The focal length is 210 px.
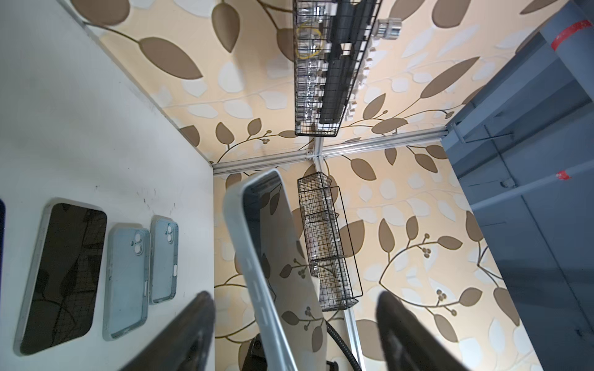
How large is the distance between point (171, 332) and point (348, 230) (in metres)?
0.721

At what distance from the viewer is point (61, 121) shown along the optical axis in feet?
0.890

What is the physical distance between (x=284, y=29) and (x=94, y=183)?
408mm

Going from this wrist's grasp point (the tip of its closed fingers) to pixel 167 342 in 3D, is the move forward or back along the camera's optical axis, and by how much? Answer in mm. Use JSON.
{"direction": "back", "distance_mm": 29}

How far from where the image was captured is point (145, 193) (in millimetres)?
406

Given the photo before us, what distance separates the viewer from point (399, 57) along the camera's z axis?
0.509 meters

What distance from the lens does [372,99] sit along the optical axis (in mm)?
630

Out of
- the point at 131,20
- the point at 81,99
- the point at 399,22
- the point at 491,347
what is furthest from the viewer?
the point at 491,347

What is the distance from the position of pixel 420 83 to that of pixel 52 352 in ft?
2.825

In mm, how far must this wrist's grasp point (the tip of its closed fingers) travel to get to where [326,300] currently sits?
497

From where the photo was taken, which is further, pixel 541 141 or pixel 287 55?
pixel 541 141

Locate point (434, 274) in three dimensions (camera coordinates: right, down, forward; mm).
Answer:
(462, 277, 689)

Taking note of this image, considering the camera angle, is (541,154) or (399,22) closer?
(399,22)

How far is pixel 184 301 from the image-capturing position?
479 mm

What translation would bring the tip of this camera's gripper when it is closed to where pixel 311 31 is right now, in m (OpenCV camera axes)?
(0.019, -0.227, 0.159)

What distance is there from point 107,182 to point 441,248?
91.7 cm

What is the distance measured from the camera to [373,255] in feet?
2.344

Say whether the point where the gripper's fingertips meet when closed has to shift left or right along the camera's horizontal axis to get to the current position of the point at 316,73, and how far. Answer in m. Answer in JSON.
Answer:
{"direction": "right", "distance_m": 0.031}

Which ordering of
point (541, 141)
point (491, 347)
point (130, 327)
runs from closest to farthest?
point (130, 327) → point (491, 347) → point (541, 141)

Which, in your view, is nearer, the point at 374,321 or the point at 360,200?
the point at 374,321

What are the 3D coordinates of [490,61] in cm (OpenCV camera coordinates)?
(53.5, -31.9, 57.0)

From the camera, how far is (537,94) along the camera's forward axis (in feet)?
6.705

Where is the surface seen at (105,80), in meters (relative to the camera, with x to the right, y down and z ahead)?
(-0.323, -0.166, 0.350)

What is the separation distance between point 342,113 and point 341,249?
456 mm

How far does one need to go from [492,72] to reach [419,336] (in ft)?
2.757

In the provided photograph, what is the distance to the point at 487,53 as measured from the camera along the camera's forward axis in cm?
54.1

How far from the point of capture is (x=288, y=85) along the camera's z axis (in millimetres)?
531
